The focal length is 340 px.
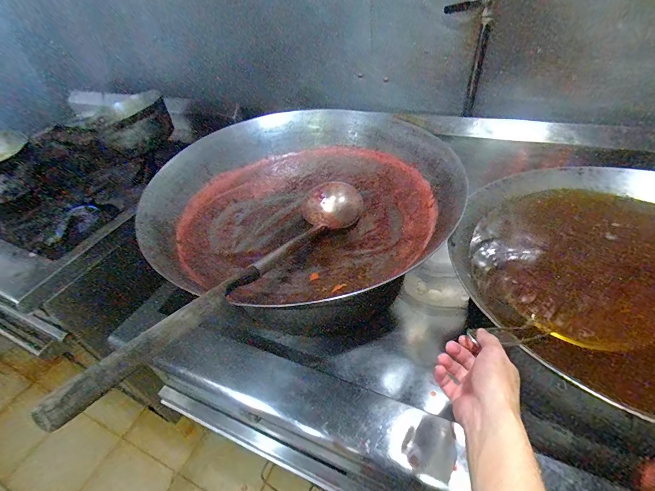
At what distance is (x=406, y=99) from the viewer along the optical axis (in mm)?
1060

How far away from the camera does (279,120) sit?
100.7 cm

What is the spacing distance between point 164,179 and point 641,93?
1089 mm

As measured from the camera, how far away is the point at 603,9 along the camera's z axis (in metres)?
0.71

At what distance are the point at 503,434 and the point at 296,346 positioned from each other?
0.51 m

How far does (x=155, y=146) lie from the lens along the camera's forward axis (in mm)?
931

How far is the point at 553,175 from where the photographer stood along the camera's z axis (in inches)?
29.84

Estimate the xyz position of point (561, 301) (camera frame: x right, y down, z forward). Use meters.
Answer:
(0.370, 0.089, 0.543)

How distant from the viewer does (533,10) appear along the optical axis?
747 mm

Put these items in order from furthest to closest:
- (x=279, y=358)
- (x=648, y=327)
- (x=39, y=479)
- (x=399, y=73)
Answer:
(x=39, y=479) → (x=399, y=73) → (x=279, y=358) → (x=648, y=327)

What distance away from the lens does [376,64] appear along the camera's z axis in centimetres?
101.7

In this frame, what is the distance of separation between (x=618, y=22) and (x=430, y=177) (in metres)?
0.48

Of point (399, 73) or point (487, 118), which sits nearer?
point (487, 118)

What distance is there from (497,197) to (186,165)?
2.379 ft

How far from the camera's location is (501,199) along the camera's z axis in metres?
0.72

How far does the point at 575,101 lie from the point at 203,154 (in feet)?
3.03

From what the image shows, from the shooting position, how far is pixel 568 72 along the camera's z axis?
31.43 inches

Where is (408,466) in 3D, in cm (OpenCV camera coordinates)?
(11.8, 32.3, 50.1)

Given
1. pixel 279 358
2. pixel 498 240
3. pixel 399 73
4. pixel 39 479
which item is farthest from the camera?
pixel 39 479

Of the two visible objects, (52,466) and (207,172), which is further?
(52,466)

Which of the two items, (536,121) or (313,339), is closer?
(313,339)

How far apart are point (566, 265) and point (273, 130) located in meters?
0.79

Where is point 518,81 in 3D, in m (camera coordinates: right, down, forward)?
(0.468, -0.401, 0.839)
